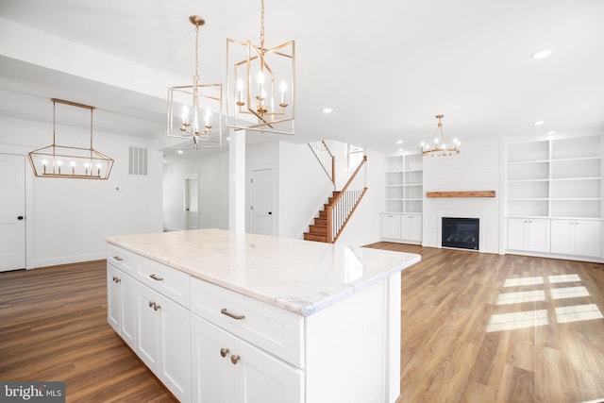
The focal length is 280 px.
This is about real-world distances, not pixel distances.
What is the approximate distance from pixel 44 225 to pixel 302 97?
5513 millimetres

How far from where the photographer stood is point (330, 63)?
2961mm

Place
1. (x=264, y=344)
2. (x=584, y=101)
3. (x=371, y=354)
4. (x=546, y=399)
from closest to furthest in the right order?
(x=264, y=344), (x=371, y=354), (x=546, y=399), (x=584, y=101)

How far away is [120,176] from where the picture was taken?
6359 mm

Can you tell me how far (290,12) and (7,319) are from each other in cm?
420

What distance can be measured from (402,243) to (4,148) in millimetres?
9200

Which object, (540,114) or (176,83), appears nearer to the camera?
(176,83)

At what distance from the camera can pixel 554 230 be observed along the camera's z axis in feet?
19.6

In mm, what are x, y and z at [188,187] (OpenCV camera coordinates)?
(-3842, -478, 9398)

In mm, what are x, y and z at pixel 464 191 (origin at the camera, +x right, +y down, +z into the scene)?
(4142, -264, 7078)

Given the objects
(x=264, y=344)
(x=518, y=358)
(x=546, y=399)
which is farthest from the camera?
(x=518, y=358)

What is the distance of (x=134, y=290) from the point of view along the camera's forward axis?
2102 mm

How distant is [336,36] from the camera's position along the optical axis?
2465mm

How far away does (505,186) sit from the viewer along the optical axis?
6602 mm

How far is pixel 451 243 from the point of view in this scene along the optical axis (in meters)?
7.35

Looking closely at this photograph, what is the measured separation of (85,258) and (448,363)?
22.2 ft

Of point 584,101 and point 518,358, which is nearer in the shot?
point 518,358

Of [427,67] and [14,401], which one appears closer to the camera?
[14,401]

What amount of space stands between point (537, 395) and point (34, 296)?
543 cm

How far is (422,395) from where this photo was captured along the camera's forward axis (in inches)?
72.8

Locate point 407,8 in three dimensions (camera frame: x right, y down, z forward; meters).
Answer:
(0.80, -1.46, 2.10)

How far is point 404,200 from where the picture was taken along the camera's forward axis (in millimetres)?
8273

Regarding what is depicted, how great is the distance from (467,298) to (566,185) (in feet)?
15.7
